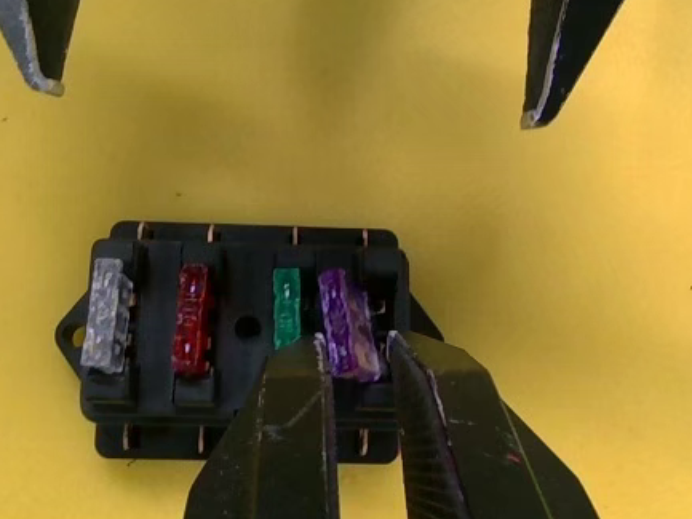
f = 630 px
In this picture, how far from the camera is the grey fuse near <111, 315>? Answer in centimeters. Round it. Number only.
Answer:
12
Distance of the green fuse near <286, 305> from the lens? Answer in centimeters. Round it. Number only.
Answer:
12
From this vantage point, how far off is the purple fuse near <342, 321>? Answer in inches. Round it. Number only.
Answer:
5
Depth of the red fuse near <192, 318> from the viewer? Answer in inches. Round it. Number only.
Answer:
5
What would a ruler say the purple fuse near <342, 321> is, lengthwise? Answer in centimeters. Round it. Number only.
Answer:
2
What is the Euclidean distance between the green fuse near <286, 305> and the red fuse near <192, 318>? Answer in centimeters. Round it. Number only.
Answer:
2
